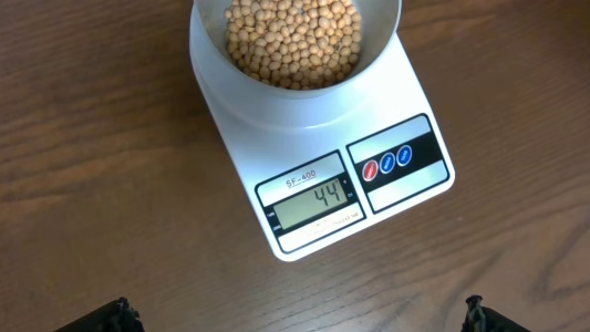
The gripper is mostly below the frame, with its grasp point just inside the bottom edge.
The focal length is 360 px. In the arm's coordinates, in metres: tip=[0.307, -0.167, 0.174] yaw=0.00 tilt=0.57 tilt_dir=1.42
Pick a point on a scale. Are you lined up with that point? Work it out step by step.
Scale: pixel (339, 153)
Spot straight below the gripper: (280, 268)
Error right in the image ≈ 0.041 m
Error up in the image ≈ 0.085 m
Image right, in the arm's axes = (cos(yaw), sin(yaw)) = (cos(0.00), sin(0.00)) = (1.000, 0.000)
Image up, in the arm's axes = (-sin(yaw), cos(yaw)) = (0.000, 1.000)
Move = error right × image right + error up × image up = 0.041 × (1.000, 0.000) + 0.085 × (0.000, 1.000) = (0.041, 0.085) m
Goal = tip + move = (0.307, -0.167) + (0.041, 0.085) = (0.348, -0.082) m
Distance to move = √(0.041² + 0.085²) = 0.094 m
Lined up (within 0.02 m)? 0.094 ≥ 0.02, so no
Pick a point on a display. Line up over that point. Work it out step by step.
Display: pixel (321, 198)
Spot straight below the gripper: (280, 268)
Error right in the image ≈ 0.029 m
Error up in the image ≈ 0.052 m
Image right, in the arm's axes = (cos(yaw), sin(yaw)) = (cos(0.00), sin(0.00)) = (1.000, 0.000)
Image up, in the arm's axes = (-sin(yaw), cos(yaw)) = (0.000, 1.000)
Move = error right × image right + error up × image up = 0.029 × (1.000, 0.000) + 0.052 × (0.000, 1.000) = (0.029, 0.052) m
Goal = tip + move = (0.307, -0.167) + (0.029, 0.052) = (0.336, -0.115) m
Distance to move = √(0.029² + 0.052²) = 0.060 m
Lined up before moving (within 0.02 m)? 0.060 ≥ 0.02, so no
